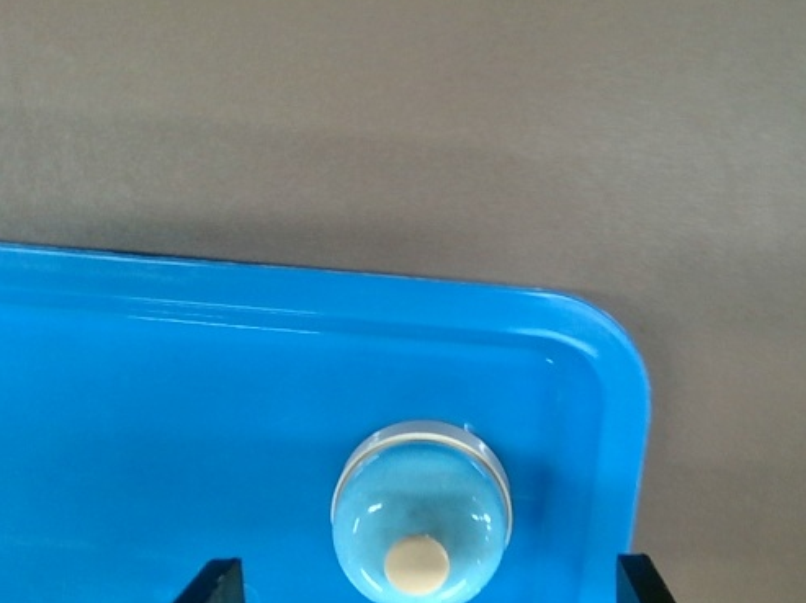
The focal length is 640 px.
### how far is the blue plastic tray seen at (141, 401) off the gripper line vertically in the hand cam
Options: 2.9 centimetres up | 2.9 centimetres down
2.9 centimetres up

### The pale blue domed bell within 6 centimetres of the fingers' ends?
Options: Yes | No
Yes

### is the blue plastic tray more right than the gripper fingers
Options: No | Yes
No

